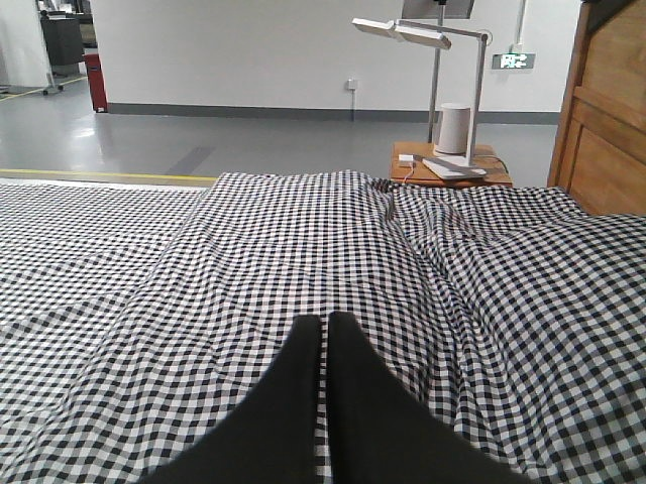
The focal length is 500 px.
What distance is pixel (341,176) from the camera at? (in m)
Roughly 1.41 m.
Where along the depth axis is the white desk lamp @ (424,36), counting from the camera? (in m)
Roughly 1.40 m.
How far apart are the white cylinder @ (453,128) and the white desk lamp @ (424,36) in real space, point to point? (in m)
Roughly 0.53 m.
